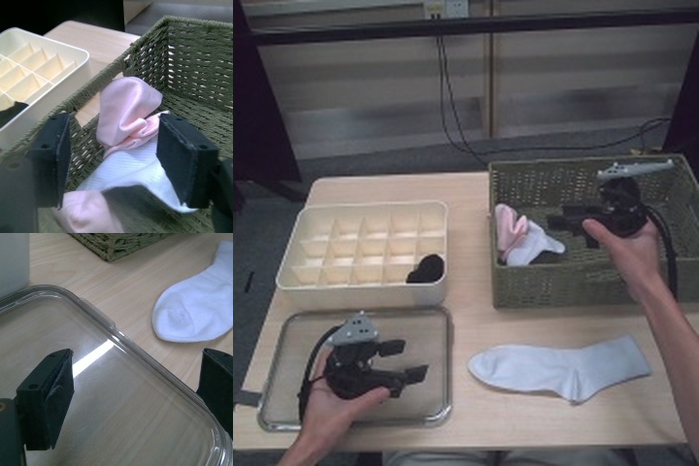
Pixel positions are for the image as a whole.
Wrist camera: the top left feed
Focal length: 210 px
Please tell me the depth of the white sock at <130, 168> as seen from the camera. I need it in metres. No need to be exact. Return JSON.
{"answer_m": 0.23}
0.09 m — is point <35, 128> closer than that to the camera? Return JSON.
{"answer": false}
